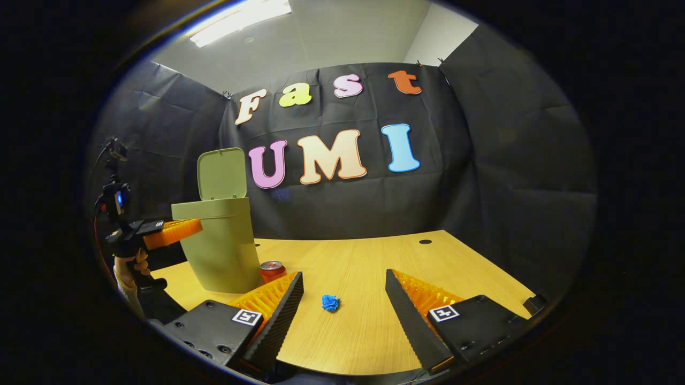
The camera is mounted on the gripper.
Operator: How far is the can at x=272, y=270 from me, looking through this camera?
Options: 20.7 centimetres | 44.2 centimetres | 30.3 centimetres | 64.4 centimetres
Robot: 30.3 centimetres
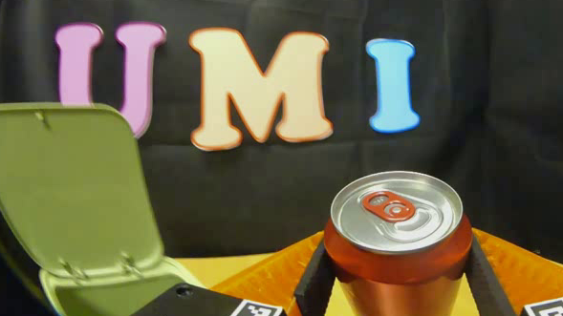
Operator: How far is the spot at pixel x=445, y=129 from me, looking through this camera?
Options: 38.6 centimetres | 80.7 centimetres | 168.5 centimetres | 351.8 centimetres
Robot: 80.7 centimetres
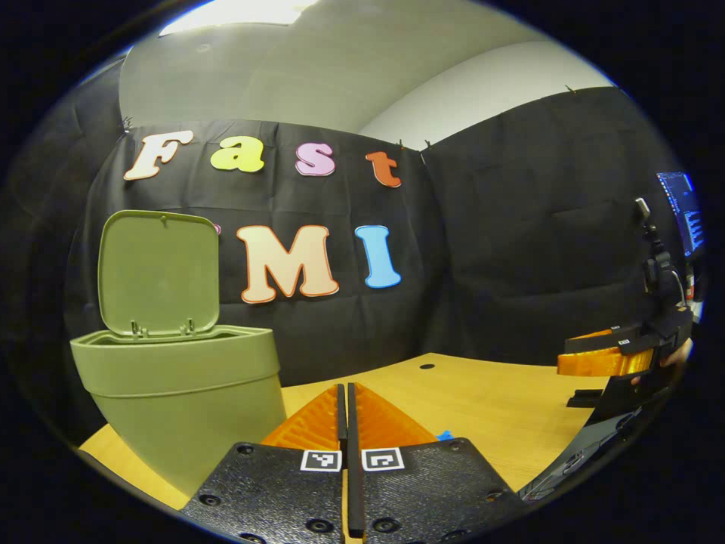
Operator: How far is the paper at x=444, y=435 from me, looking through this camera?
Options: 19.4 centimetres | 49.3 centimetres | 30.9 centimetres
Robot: 30.9 centimetres
